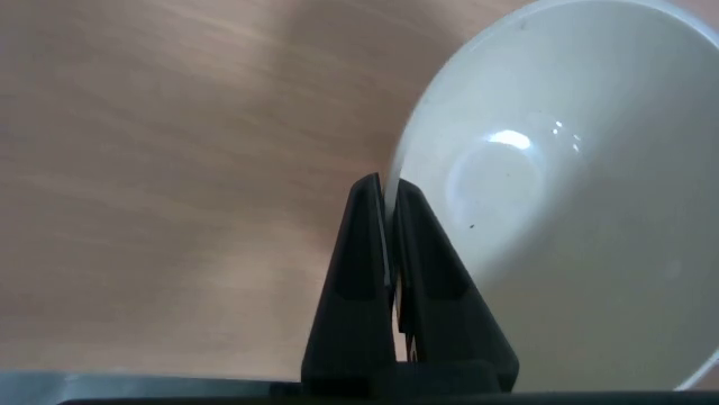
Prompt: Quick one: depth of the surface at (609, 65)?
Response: 13.3 centimetres

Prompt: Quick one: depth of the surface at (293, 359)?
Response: 14.6 centimetres

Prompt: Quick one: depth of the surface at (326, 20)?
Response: 17.5 centimetres

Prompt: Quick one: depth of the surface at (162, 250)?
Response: 13.7 centimetres

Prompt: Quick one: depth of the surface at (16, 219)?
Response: 12.4 centimetres

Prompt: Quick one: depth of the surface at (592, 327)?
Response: 14.7 centimetres

